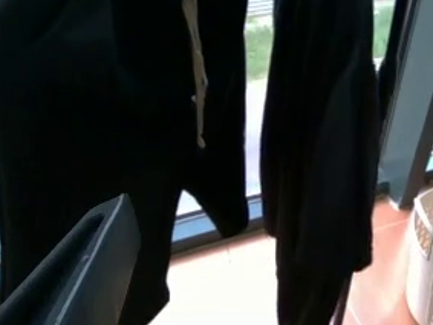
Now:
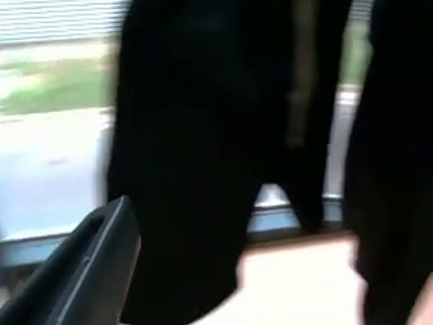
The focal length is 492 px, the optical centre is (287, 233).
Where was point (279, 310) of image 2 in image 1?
[217, 314]
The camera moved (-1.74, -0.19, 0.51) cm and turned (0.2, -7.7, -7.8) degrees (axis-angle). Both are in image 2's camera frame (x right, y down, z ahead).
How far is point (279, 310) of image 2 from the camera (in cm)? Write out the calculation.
Match in image 1: (217, 314)
Lens distortion: small
Without the rotation = (217, 314) rotated by (-0.2, 7.7, 7.8) degrees = (273, 309)
Disparity in x = 273 - 279 = -6 px, too small to triangulate
Depth ≈ 143.6 cm
